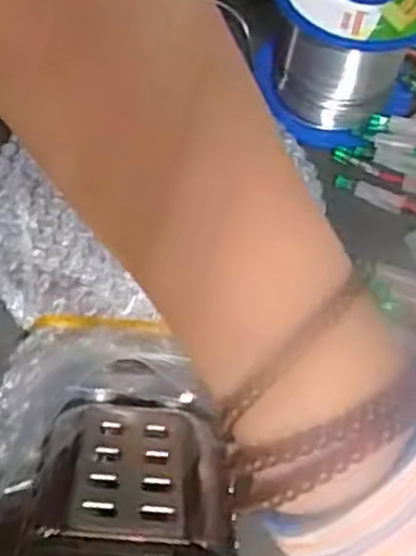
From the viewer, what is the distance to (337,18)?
27.1cm

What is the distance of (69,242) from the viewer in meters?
0.268

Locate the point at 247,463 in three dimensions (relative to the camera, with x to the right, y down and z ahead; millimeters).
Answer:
(8, 38, 173)

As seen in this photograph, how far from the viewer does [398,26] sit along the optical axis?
0.901ft

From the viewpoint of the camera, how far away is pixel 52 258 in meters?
0.263

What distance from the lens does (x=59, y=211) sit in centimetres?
27.1

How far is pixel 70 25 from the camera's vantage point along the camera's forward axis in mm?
177

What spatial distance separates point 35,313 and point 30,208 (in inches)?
1.55

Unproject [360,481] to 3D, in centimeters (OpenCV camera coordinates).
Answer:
(3.0, 4.0, 16.6)

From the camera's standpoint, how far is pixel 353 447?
166 mm

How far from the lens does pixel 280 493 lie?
6.69 inches

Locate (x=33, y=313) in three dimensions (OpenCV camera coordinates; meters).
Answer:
(-0.058, 0.012, 0.257)

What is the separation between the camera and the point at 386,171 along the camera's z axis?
1.033ft
